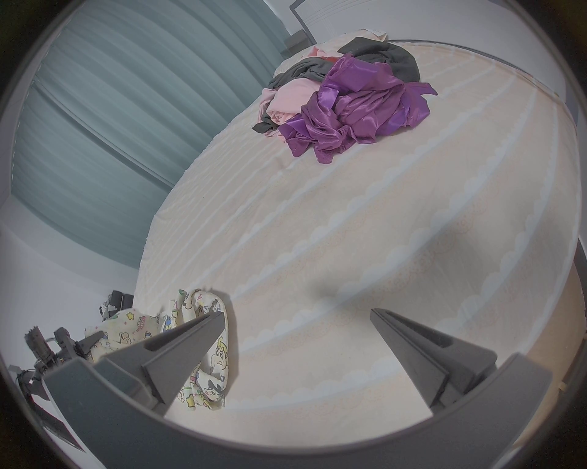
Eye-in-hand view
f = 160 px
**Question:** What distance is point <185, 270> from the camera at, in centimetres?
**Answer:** 35 centimetres.

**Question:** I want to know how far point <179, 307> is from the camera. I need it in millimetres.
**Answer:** 223 millimetres.

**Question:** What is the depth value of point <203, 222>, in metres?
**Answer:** 0.39 metres.

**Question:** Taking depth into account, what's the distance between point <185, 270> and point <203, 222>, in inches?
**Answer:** 5 inches.

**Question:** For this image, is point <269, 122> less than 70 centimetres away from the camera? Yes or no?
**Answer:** Yes.

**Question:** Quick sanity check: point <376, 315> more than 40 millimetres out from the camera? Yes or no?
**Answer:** Yes.

